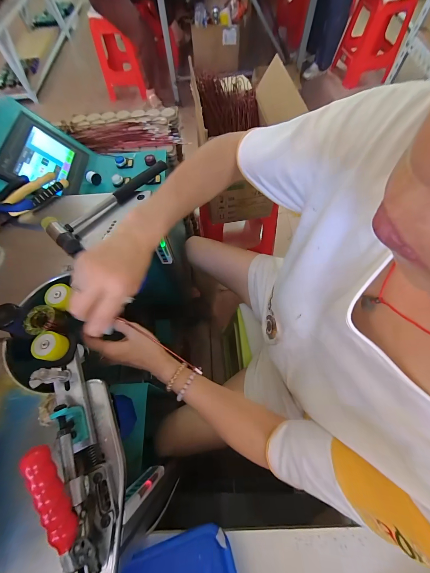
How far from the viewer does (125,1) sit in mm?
1603

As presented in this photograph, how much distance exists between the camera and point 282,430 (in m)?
0.302

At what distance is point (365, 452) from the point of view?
207 millimetres

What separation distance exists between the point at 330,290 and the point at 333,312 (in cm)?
2.8

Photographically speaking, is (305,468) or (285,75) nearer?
(305,468)

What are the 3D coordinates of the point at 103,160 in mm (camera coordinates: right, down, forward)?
(-309, -350, 641)

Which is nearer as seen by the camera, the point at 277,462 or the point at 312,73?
the point at 277,462

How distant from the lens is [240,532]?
0.327 meters

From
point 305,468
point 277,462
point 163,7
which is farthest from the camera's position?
point 163,7

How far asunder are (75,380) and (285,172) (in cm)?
39.3

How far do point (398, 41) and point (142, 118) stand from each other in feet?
7.875

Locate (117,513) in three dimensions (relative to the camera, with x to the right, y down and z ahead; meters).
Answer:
(-0.107, 0.251, 0.255)

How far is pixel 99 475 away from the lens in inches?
10.33

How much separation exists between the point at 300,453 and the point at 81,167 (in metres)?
0.751

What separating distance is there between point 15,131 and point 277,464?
0.787 meters

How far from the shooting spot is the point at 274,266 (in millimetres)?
615

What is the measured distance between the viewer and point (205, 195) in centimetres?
36.0

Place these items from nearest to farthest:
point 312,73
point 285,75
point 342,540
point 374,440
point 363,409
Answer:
1. point 374,440
2. point 363,409
3. point 342,540
4. point 285,75
5. point 312,73

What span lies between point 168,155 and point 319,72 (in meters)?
2.286

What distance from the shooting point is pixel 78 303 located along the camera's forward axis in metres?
0.258

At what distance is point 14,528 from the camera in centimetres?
27.5

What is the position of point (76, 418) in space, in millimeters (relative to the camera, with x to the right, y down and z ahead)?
(-171, 163, 286)

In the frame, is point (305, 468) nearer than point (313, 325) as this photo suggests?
Yes
